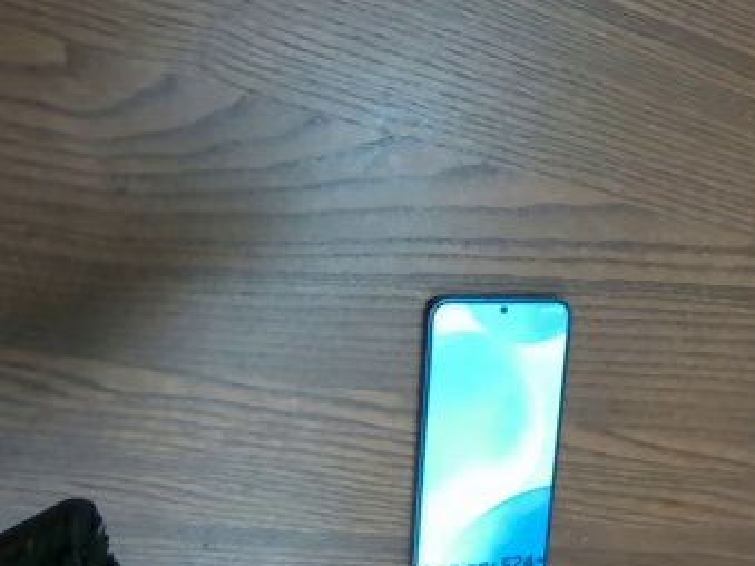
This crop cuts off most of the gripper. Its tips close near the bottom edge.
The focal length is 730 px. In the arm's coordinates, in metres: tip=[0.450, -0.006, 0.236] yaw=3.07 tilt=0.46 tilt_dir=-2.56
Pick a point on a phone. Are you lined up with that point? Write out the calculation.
Phone: at (495, 337)
Spot straight below the gripper: (259, 267)
Error right in the image ~ 0.110 m
Error up in the image ~ -0.038 m
Image right, in the arm's axes = (cos(yaw), sin(yaw)) = (cos(3.07), sin(3.07)) = (-0.997, 0.072)
Image up, in the arm's axes = (-sin(yaw), cos(yaw)) = (-0.072, -0.997)
Move = error right * image right + error up * image up = 0.110 * (-0.997, 0.072) + (-0.038) * (-0.072, -0.997) = (-0.107, 0.046) m
New position = tip + move = (0.450, -0.006) + (-0.107, 0.046) = (0.343, 0.040) m
Length of the move = sqrt((-0.107)**2 + 0.046**2) = 0.116 m
Lined up (within 0.02 m)? 0.116 >= 0.02, so no
